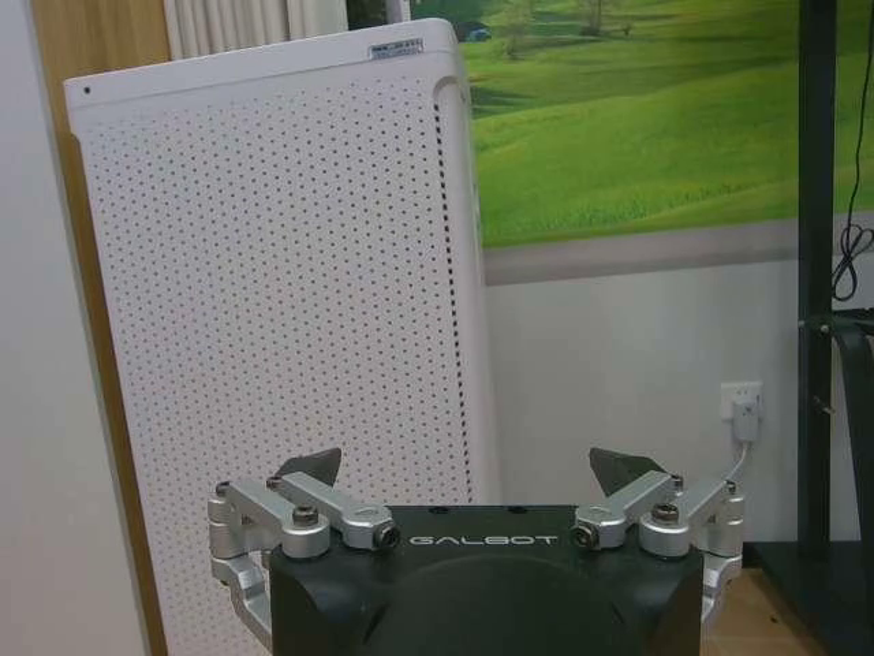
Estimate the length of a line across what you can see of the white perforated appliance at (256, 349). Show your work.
Physical size ≈ 55.3 cm
Opposite edges: (120, 374), (481, 308)
Apparent size = √((481 - 120)² + (374 - 308)²) = 367 px
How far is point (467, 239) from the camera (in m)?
0.721
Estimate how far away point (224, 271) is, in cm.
75.3
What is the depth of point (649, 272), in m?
1.156
